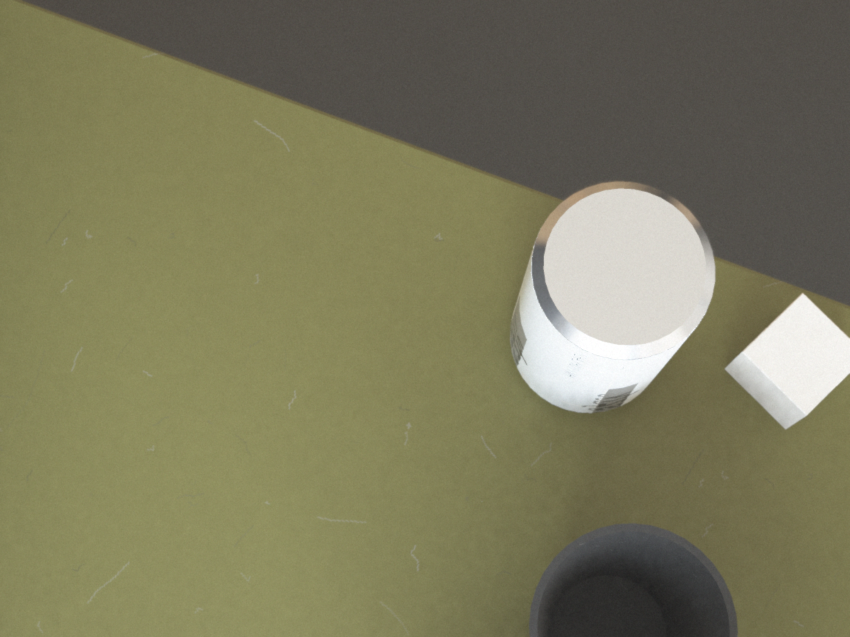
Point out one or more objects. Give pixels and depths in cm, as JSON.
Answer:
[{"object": "can", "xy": [609, 295], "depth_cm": 56.1}]

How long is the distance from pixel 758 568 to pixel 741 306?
0.113 m

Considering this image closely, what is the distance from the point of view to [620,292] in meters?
0.561

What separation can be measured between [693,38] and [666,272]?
96.7 centimetres

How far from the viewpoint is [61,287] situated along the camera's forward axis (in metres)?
0.684

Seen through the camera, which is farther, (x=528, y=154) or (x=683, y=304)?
(x=528, y=154)

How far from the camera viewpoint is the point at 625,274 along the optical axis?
0.563 meters

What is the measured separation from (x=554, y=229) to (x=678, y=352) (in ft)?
0.458

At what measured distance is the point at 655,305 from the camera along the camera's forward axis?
1.839ft

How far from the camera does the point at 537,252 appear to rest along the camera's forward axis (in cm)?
56.7

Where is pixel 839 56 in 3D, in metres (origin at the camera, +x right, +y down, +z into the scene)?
(0.387, -0.246, 1.482)

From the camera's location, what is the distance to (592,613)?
652 millimetres

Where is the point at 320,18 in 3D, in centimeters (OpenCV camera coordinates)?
(-9.8, -28.1, 148.2)

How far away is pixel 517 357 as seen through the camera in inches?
26.08

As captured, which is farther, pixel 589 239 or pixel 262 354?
pixel 262 354

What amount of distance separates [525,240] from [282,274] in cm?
10.7

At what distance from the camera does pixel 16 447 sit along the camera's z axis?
668mm
